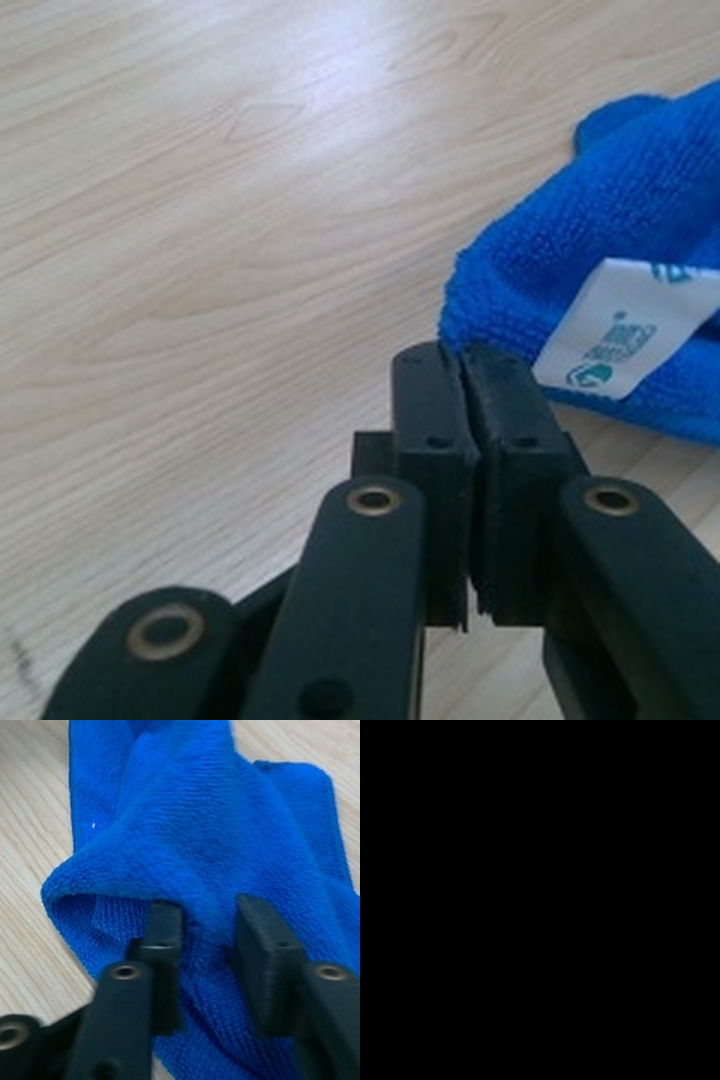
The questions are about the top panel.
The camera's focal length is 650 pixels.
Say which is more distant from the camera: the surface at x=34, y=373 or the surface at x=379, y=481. the surface at x=34, y=373
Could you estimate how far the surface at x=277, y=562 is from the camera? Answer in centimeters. 14.7 cm
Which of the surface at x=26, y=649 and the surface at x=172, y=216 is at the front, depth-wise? the surface at x=26, y=649
